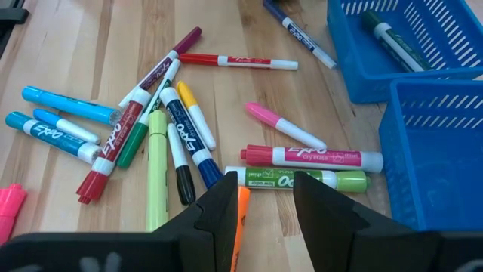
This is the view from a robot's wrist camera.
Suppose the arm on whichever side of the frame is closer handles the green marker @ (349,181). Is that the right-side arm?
yes
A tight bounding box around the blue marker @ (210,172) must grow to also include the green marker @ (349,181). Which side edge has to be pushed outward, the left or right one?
right
